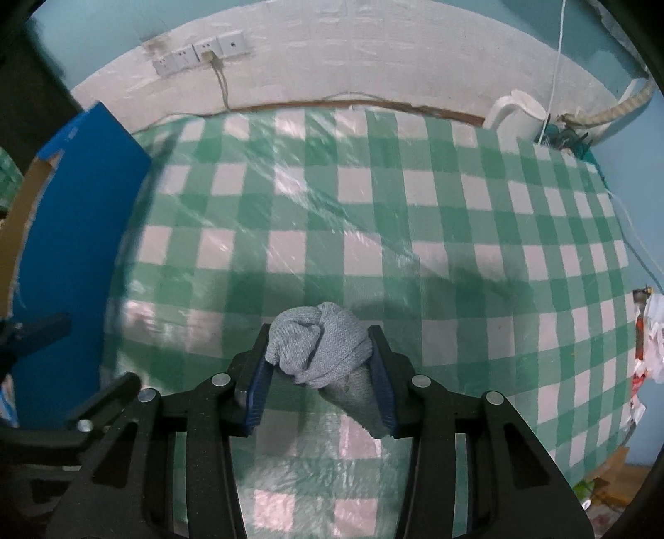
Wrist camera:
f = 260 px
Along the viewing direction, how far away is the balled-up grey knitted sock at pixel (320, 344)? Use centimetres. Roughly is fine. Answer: 9
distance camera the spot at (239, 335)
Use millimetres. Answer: 178
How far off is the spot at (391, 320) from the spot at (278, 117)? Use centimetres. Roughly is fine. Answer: 21
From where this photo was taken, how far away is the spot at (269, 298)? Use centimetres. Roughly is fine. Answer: 19
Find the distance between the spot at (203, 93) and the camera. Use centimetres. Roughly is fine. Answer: 65
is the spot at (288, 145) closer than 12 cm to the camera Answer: no
